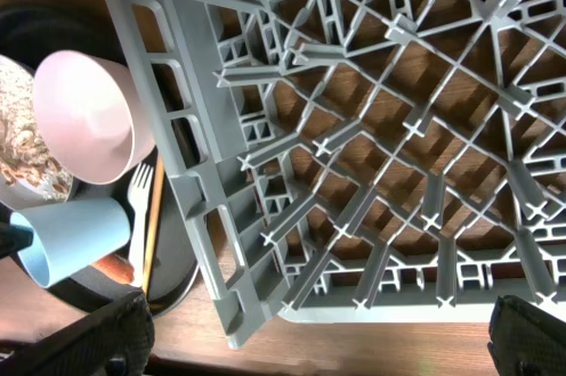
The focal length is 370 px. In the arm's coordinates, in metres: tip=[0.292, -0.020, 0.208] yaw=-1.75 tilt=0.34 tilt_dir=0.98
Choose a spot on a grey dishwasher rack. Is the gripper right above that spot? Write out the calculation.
Grey dishwasher rack: pixel (439, 145)
Spot straight below the gripper: (408, 147)
Gap right in the picture ≈ 0.023 m
Gap up in the picture ≈ 0.003 m
Picture right, in the arm's axes = (cos(yaw), sin(yaw)) = (cos(-1.75), sin(-1.75)) = (-0.178, -0.984)
Picture up, in the arm's axes = (-sin(yaw), cos(yaw)) = (0.984, -0.178)
Move = gap right * picture right + gap up * picture up = 0.023 * (-0.178, -0.984) + 0.003 * (0.984, -0.178) = (-0.001, -0.023) m
Goal = tip + move = (0.292, -0.020) + (-0.001, -0.023) = (0.291, -0.043) m
Distance to move = sqrt((-0.001)^2 + (-0.023)^2) = 0.023 m
Lined up (within 0.02 m)? 0.023 >= 0.02, so no
